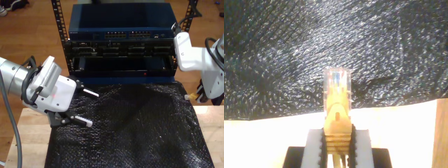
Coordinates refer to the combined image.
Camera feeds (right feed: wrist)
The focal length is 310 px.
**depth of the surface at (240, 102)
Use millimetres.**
410

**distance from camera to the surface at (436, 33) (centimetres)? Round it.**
42

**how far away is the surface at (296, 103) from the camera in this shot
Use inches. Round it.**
17

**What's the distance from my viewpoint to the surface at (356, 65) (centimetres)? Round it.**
42

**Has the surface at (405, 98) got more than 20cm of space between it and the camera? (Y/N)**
Y

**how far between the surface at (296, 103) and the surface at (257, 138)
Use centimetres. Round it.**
8

